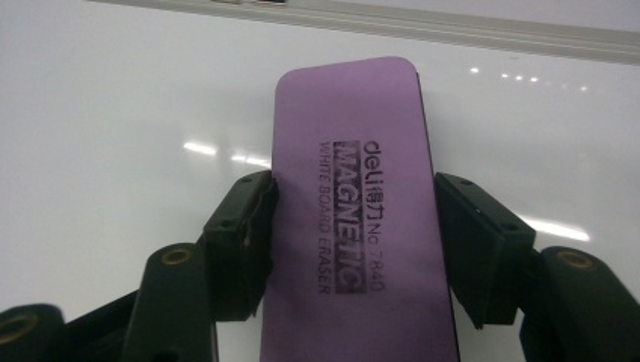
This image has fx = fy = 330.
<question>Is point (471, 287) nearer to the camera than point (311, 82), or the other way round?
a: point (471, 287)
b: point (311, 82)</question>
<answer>a</answer>
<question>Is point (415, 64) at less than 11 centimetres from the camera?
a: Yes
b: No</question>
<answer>b</answer>
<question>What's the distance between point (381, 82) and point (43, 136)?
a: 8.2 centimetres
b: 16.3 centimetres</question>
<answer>b</answer>
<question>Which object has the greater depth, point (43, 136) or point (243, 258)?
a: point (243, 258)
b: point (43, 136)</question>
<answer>b</answer>
